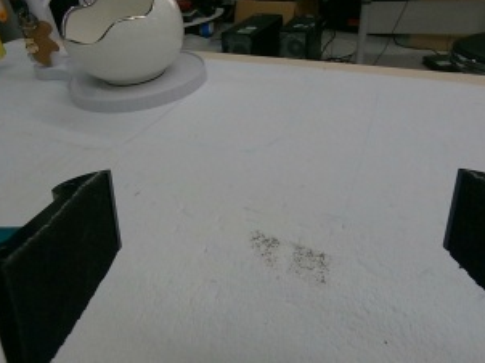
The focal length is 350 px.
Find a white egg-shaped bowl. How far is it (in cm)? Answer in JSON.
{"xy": [122, 31], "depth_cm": 34.2}
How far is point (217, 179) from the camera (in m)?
0.271
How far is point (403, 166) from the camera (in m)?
0.268
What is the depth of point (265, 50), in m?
1.749
